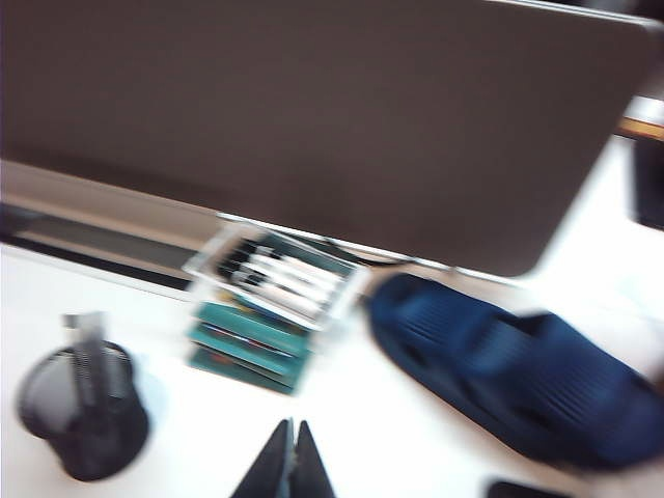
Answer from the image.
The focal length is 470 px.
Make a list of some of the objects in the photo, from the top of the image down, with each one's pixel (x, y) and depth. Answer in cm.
1. white marker: [280, 266], 53.6 cm
2. white marker: [326, 275], 52.9 cm
3. clear plastic box: [354, 276], 51.1 cm
4. white marker: [275, 276], 52.5 cm
5. white marker: [256, 283], 51.7 cm
6. blue slipper: [547, 392], 42.4 cm
7. black mesh cup: [82, 399], 39.7 cm

